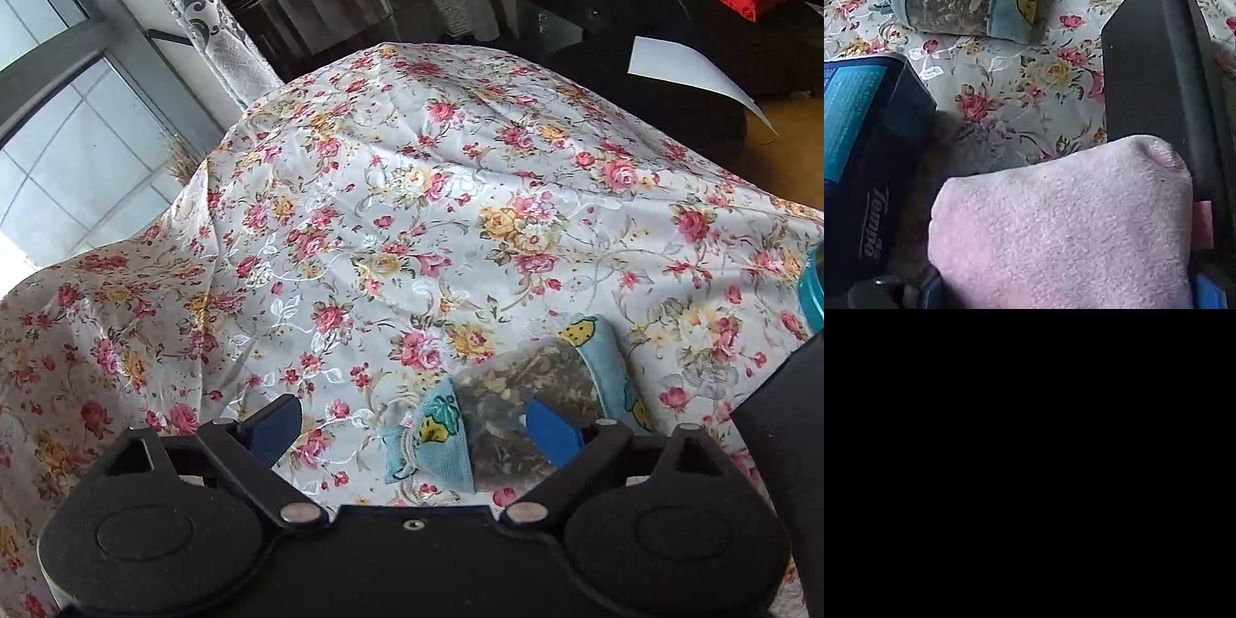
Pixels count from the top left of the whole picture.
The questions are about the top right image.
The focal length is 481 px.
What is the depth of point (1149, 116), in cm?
20.7
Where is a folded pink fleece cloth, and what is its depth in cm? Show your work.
Position in the image: (1061, 252)
Opposite edges: (934, 269), (1190, 259)
Apparent span = sqrt((1190 - 934)^2 + (269 - 259)^2) = 256 px
True span: about 6.4 cm
Distance = focal length * true span / apparent span = 481 * 6.4 / 256 = 12.0 cm
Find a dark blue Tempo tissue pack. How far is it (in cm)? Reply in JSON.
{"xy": [824, 169], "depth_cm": 20.8}
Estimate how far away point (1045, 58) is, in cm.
29.0
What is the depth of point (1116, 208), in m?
0.116
